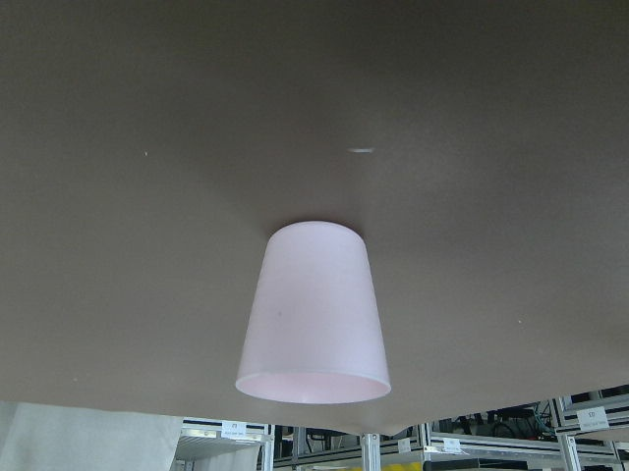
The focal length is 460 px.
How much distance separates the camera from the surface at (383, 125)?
approx. 18.4 cm
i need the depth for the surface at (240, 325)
approx. 40.2 cm
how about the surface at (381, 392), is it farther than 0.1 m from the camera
yes
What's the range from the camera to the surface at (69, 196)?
approx. 23.2 cm
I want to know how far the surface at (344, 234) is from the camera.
approx. 24.3 cm
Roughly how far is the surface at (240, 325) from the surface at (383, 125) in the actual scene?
approx. 26.7 cm
